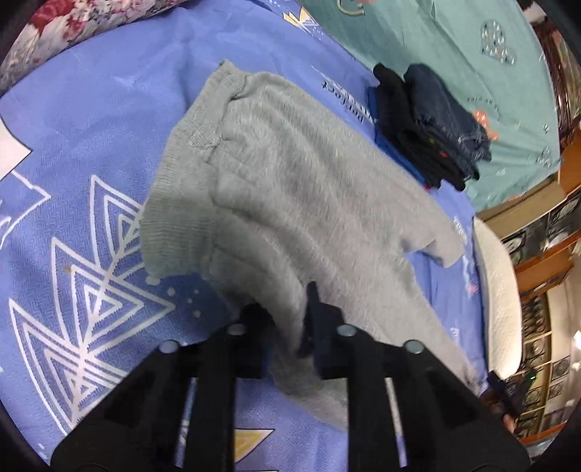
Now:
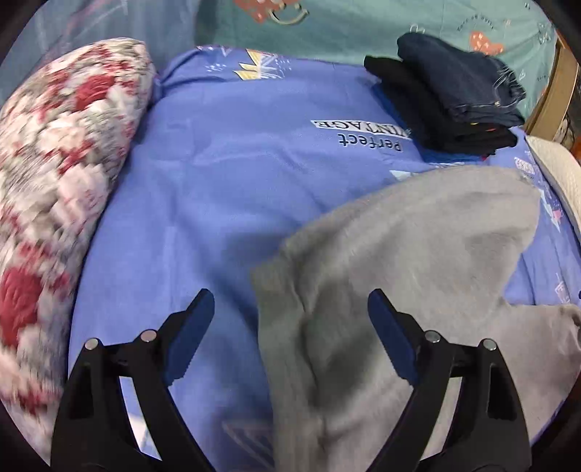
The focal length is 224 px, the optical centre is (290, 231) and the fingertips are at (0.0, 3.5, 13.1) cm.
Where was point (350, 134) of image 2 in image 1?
[331, 86]
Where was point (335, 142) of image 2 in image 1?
[318, 81]
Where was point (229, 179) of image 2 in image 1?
[231, 52]
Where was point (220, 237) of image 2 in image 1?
[204, 71]
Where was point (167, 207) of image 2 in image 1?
[182, 38]
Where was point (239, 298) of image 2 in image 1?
[189, 99]
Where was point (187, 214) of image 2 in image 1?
[191, 49]
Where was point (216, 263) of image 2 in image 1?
[189, 77]
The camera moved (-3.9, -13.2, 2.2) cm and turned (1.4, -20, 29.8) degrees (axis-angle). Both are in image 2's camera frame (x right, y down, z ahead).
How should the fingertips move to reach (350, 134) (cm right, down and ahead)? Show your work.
Same point in image 1: (331, 86)
Lens distortion: too large to triangulate
Depth by eye ≈ 27.6 cm
Right of the camera ≈ 8.1 cm
Down from the camera ≈ -13.2 cm
Offset = (right, down, depth) − fingertips = (8.1, -13.2, 27.6) − (0.0, 3.5, 13.1) = (8.1, -16.7, 14.5) cm
Would the fingertips close on that exact spot? no
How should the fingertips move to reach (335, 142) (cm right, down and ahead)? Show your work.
Same point in image 1: (318, 81)
Lens distortion: too large to triangulate
Depth by eye ≈ 27.0 cm
Right of the camera ≈ 5.9 cm
Down from the camera ≈ -11.5 cm
Offset = (right, down, depth) − fingertips = (5.9, -11.5, 27.0) − (0.0, 3.5, 13.1) = (5.9, -15.0, 13.9) cm
Would the fingertips close on that exact spot? no
